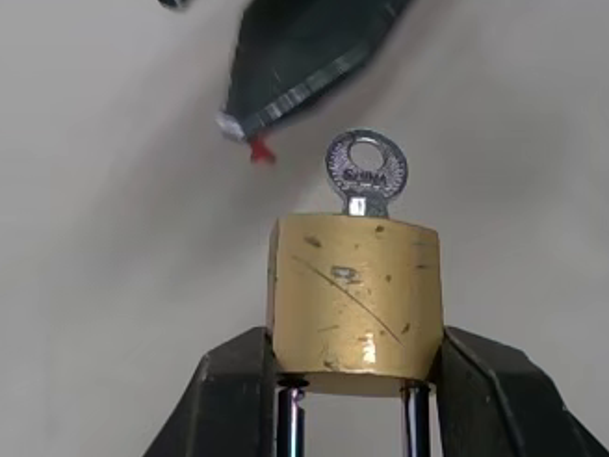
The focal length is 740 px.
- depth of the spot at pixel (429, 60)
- The camera is 23.1 cm from the spot at pixel (429, 60).
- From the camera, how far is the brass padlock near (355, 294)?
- Roughly 9.4 cm from the viewpoint.
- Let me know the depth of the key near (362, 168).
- Somewhere near 10.8 cm.
